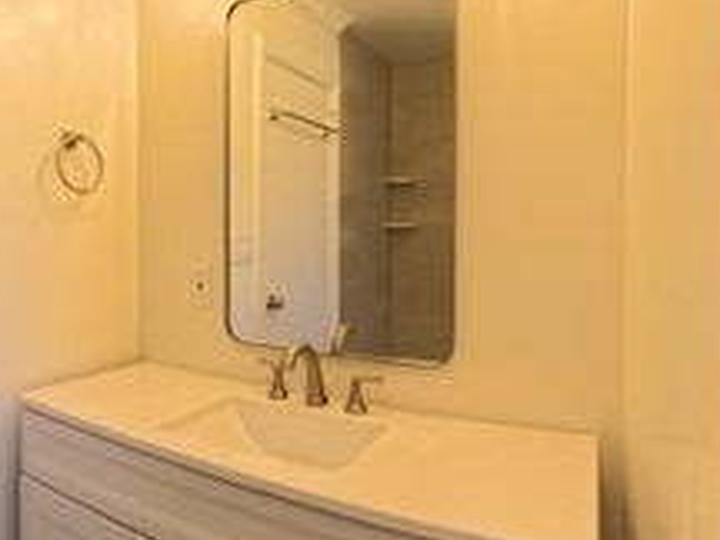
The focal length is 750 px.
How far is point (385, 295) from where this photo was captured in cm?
183

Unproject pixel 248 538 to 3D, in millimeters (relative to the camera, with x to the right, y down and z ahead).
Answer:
(-215, 468, 1317)

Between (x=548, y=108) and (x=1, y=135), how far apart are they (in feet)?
4.20

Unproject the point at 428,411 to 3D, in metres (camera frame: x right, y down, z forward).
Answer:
(0.12, 0.32, 1.78)

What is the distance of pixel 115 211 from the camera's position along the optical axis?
2.15 m

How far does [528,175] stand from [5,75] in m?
1.27

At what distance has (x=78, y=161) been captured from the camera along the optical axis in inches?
78.3

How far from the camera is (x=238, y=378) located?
2050 millimetres

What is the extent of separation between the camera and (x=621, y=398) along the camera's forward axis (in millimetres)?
1589

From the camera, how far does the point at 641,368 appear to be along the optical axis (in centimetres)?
127

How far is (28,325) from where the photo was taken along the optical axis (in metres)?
1.84

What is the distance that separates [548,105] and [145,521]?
1.18m

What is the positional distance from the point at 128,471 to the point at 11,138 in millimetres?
901

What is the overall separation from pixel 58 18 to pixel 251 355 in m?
1.06

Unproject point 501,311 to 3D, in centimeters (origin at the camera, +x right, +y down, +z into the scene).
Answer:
(27, 8, 170)

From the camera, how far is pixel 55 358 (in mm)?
1933

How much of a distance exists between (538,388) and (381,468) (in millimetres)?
439

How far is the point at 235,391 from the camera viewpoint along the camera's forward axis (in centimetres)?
193
